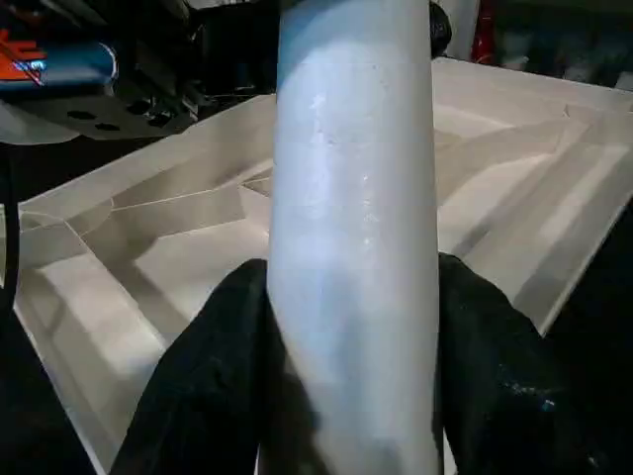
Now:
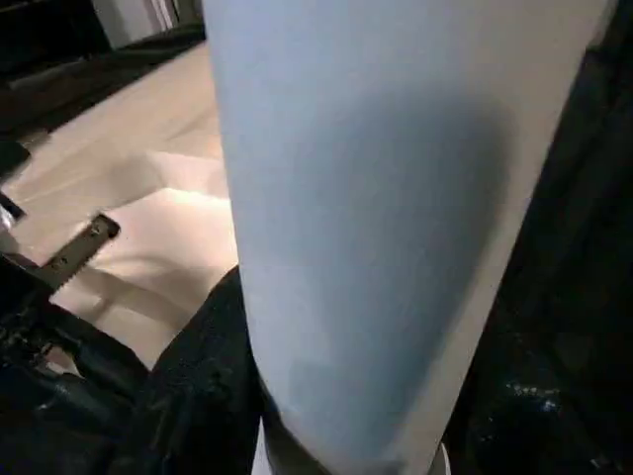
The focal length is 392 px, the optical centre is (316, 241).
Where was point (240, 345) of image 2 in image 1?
on the gripper
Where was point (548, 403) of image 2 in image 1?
on the gripper
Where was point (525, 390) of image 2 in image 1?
on the gripper
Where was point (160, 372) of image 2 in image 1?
on the gripper
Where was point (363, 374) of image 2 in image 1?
out of view
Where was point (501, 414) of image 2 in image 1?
on the gripper
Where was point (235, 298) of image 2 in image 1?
on the gripper
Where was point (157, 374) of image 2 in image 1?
on the gripper
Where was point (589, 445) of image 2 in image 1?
on the gripper
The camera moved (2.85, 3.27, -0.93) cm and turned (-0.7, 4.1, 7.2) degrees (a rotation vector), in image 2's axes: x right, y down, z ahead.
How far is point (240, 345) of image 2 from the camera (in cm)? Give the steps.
In image 1: it moves with the camera, so can't triangulate
Depth ≈ 7.5 cm
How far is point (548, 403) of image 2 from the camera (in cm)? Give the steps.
In image 1: it moves with the camera, so can't triangulate
Depth ≈ 6.2 cm
